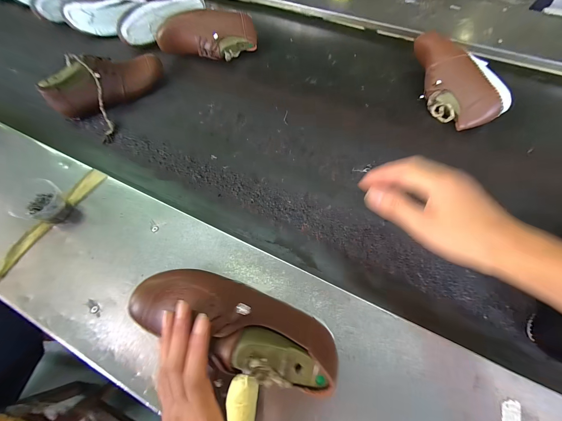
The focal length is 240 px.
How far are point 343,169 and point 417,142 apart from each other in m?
0.171

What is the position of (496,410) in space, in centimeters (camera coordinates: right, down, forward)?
(24.4, 22.7, 27.1)

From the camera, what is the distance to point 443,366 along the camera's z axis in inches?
11.56

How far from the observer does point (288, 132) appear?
51.4cm

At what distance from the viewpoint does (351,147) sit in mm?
493

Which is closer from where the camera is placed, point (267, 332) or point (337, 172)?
point (267, 332)

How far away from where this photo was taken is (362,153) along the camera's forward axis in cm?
48.6

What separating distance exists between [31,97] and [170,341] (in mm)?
757

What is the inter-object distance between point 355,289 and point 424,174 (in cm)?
19.4

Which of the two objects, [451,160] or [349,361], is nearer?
[349,361]

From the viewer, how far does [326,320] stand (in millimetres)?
319

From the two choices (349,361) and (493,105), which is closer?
(349,361)

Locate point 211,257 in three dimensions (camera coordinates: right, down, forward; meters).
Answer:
(-0.106, 0.072, 0.364)

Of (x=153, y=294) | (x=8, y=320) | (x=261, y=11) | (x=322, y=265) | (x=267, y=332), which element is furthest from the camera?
(x=261, y=11)

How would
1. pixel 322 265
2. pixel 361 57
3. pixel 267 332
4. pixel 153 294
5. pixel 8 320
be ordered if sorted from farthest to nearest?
pixel 361 57, pixel 8 320, pixel 322 265, pixel 153 294, pixel 267 332

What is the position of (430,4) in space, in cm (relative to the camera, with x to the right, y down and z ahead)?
(41.0, -56.5, 65.7)

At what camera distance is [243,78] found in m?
0.596

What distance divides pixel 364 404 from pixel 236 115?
21.81 inches

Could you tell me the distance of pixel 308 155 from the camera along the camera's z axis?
485 millimetres

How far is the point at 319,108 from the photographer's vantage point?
54.1 cm

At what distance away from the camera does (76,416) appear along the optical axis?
61.5 centimetres

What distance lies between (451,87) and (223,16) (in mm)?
545

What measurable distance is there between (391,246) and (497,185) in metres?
0.238
